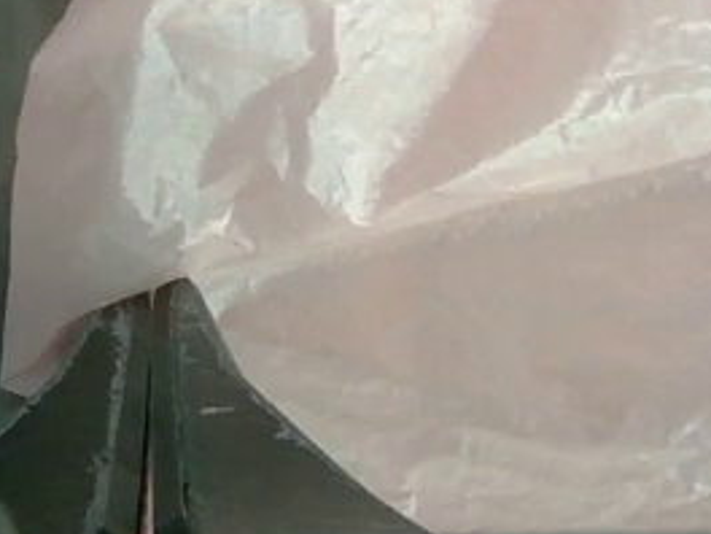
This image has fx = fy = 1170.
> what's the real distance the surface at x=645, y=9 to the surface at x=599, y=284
About 3.9cm.
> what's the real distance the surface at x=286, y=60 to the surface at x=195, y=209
About 2.2cm.
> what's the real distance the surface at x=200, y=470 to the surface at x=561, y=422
About 9.3cm.
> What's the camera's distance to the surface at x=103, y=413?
About 9.9cm.
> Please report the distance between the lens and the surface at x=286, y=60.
About 14.2cm.
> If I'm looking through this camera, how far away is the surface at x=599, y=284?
About 17.3cm.
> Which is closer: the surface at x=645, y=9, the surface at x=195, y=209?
The surface at x=195, y=209.
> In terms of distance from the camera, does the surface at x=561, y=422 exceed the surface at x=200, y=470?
Yes.
